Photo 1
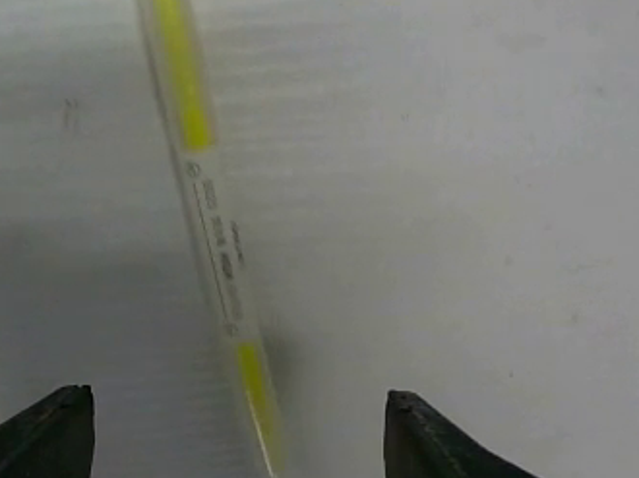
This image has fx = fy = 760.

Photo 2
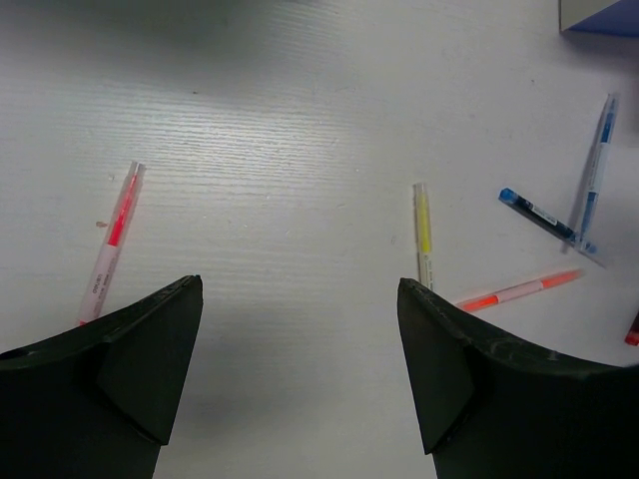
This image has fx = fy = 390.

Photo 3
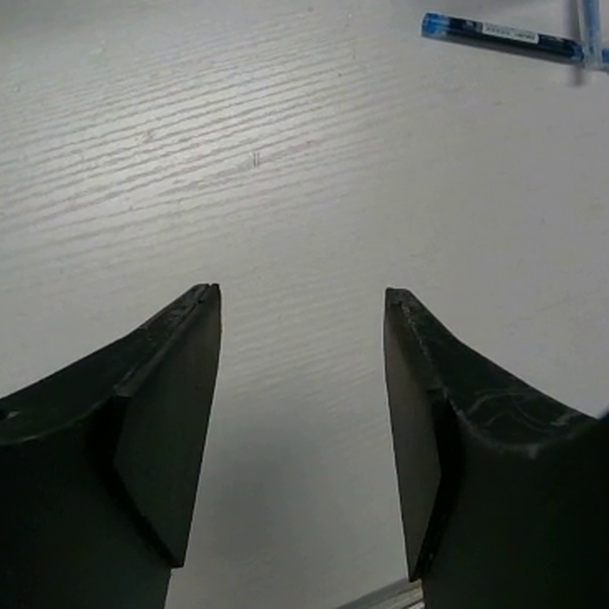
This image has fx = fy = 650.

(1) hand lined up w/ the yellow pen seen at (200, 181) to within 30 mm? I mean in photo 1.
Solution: yes
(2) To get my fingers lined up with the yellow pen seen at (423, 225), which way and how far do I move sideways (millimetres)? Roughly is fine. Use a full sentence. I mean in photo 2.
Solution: Measured left/right from the fingertips, the yellow pen seen at (423, 225) sits 90 mm right.
